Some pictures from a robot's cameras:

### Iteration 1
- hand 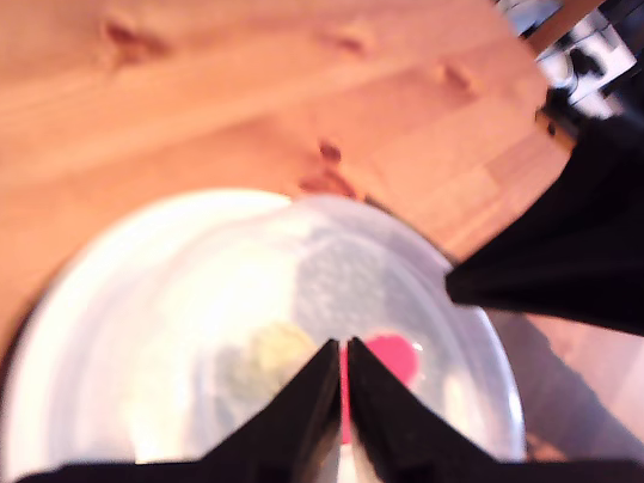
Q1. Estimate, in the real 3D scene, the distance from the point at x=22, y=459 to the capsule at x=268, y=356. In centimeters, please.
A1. Best guess: 10.0 cm.

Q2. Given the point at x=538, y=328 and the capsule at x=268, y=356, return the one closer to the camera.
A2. The capsule at x=268, y=356 is nearer the lens.

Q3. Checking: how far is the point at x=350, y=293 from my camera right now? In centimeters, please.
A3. Looks like 27.7 cm.


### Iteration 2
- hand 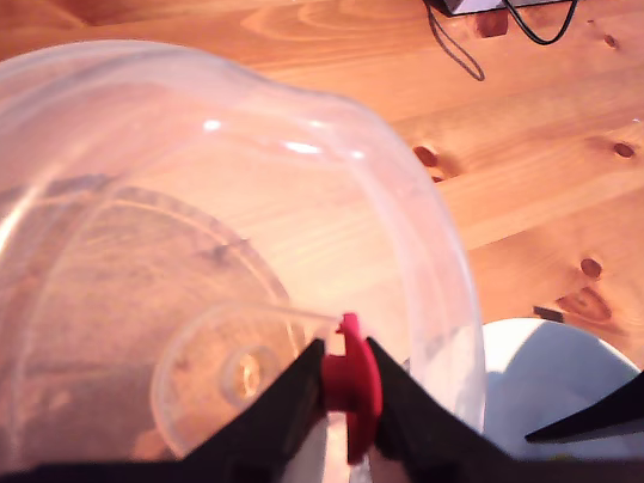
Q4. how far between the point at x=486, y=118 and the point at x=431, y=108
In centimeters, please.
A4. 4.2 cm or so.


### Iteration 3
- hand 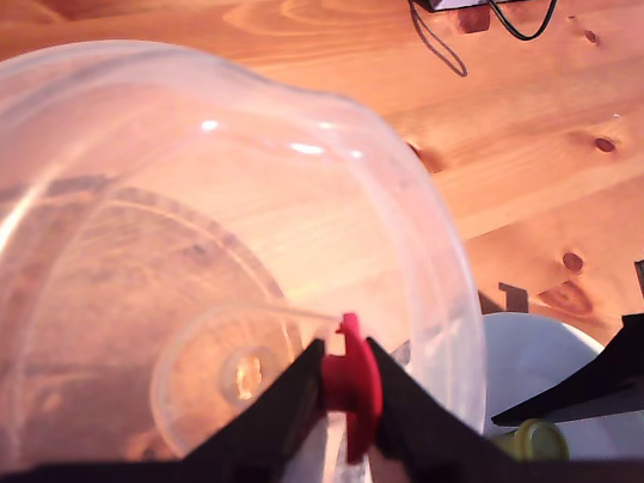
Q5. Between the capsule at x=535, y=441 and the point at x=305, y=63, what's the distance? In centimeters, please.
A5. Looks like 25.0 cm.

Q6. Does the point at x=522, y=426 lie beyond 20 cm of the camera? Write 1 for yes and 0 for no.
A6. 1

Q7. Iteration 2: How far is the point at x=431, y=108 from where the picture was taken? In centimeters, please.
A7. It's roughly 35.7 cm from the lens.

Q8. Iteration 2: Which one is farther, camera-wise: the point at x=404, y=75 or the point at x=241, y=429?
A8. The point at x=404, y=75 is farther.


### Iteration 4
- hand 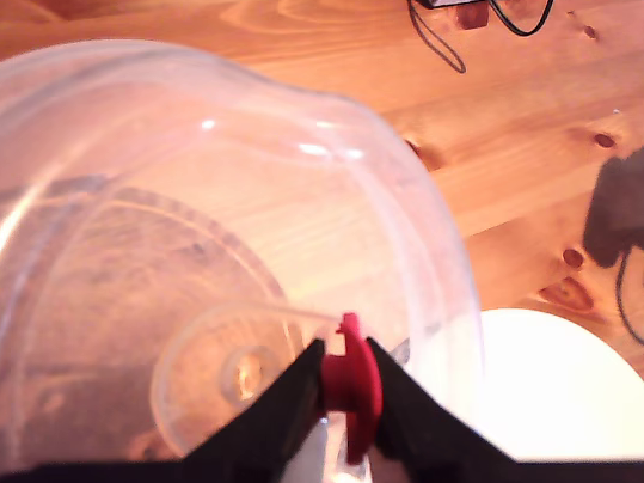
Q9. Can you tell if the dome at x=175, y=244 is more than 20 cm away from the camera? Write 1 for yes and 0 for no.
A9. 1

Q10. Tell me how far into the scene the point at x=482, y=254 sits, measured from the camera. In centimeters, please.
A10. I'd estimate 33.4 cm.

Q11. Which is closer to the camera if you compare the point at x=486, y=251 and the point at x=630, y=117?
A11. Going with the point at x=486, y=251.

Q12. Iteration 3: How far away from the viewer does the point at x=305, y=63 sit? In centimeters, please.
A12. 33.9 cm.

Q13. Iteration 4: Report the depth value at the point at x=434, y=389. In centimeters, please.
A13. Maybe 28.6 cm.

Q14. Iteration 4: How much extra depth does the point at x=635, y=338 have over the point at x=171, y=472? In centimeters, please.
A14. Estimated 29.2 cm.

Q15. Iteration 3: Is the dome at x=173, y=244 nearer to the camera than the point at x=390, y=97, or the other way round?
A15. The dome at x=173, y=244 is nearer.

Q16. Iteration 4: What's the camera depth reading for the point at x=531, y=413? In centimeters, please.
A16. Roughly 29.9 cm from the viewpoint.

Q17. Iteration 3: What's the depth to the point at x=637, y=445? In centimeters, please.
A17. Estimated at 30.9 cm.

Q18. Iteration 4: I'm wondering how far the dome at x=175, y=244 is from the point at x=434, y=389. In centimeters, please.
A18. Just about 15.3 cm.

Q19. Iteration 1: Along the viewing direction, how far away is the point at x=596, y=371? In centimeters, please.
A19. It's 38.0 cm away.

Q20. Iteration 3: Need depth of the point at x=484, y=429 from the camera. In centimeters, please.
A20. 28.8 cm.

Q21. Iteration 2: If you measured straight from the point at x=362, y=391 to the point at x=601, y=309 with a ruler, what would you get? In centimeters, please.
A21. Best guess: 29.1 cm.

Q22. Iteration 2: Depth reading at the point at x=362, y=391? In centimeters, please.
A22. I'd say 10.8 cm.

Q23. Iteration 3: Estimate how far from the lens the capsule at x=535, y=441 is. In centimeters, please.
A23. About 25.9 cm from the camera.

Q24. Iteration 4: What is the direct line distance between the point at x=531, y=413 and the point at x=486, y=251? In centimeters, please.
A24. About 9.7 cm apart.

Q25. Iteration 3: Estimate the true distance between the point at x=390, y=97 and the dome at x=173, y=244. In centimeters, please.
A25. roughly 17.6 cm

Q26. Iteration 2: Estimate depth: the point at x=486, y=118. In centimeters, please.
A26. The camera is 36.8 cm from the point at x=486, y=118.

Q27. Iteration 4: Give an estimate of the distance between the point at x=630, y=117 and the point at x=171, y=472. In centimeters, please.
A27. Around 45.8 cm.

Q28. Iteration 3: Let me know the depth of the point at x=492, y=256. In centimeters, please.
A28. That's 33.7 cm.

